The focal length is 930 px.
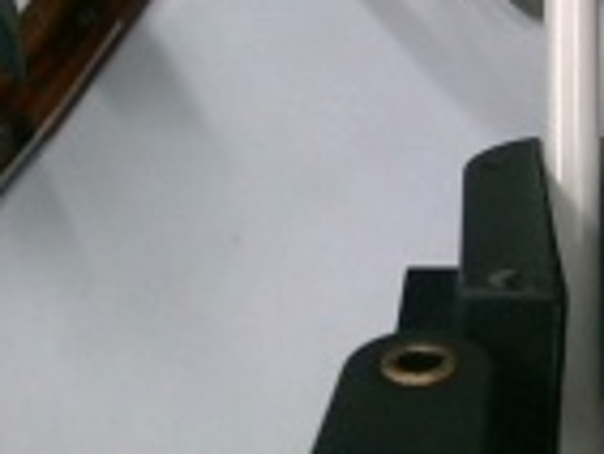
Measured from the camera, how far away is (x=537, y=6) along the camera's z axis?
0.24 metres

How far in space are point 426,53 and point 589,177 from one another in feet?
0.52

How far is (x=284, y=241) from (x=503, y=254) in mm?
154

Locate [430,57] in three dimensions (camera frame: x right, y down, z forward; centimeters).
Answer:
(3.5, -4.6, 24.7)

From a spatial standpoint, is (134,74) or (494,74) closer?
(494,74)

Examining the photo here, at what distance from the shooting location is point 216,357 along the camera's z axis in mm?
222

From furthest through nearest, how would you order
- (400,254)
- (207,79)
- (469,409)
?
(207,79) > (400,254) > (469,409)

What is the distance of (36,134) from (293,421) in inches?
4.66

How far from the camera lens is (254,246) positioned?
235 mm

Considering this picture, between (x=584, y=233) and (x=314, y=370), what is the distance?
126mm

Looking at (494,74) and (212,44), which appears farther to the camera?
(212,44)

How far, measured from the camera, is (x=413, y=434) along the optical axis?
63 millimetres

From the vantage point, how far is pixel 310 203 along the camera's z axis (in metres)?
0.23

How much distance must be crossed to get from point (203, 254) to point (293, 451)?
0.06m

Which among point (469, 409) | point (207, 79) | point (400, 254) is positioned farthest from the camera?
point (207, 79)

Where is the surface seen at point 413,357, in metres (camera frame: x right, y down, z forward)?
(0.009, 0.010, 0.072)

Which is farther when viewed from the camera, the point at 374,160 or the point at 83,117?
the point at 83,117

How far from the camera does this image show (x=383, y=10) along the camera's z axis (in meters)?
0.26

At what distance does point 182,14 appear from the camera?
0.29m

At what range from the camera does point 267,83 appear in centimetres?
26.2

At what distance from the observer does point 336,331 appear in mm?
215

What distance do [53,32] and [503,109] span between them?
13.9 centimetres

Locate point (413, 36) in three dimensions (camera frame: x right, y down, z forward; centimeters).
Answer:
(3.1, -5.3, 25.3)
